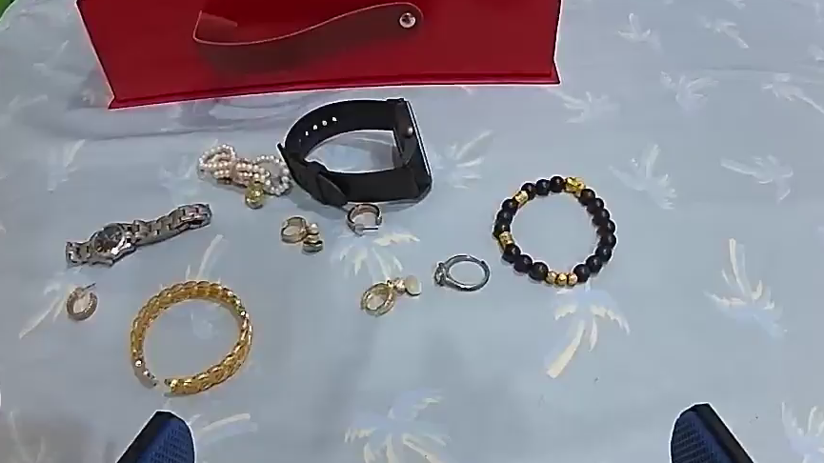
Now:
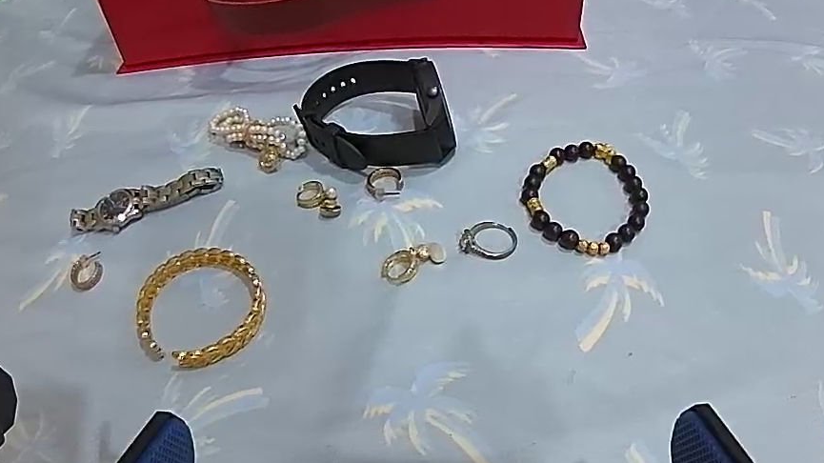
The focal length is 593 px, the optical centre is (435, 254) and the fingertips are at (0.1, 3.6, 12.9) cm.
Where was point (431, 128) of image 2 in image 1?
[408, 166]
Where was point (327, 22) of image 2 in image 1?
[310, 61]
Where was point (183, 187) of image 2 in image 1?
[173, 222]
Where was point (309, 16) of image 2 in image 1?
[293, 55]
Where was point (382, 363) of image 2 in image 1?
[362, 390]
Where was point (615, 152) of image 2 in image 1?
[585, 186]
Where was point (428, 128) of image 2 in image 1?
[405, 166]
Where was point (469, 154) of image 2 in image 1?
[445, 190]
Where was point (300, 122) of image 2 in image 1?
[284, 160]
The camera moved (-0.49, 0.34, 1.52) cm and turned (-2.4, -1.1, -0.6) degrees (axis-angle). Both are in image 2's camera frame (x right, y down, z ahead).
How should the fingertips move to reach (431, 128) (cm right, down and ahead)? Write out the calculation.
Match in image 1: (408, 166)
Lens distortion: too large to triangulate
Estimated depth ≈ 26.6 cm
Right of the camera = (x − centre x) × depth / focal length = (431 − 435) × 26.6 / 593 = -0.2 cm
Down from the camera = (y − centre y) × depth / focal length = (128 − 254) × 26.6 / 593 = -5.7 cm
From the fingertips = (right, down, depth) − fingertips = (-0.2, -5.7, 26.6) − (0.1, 3.6, 12.9) = (-0.3, -9.3, 13.7) cm
If I closed now, would that point be between the fingertips? no
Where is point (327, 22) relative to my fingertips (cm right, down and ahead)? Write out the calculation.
Match in image 1: (310, 61)
Lens distortion: too large to triangulate
Estimated depth ≈ 32.6 cm
Right of the camera ≈ -6.4 cm
Down from the camera ≈ -13.6 cm
From the fingertips = (right, down, depth) − fingertips = (-6.4, -13.6, 32.6) − (0.1, 3.6, 12.9) = (-6.5, -17.2, 19.7) cm
If I closed now, would that point be between the fingertips? no
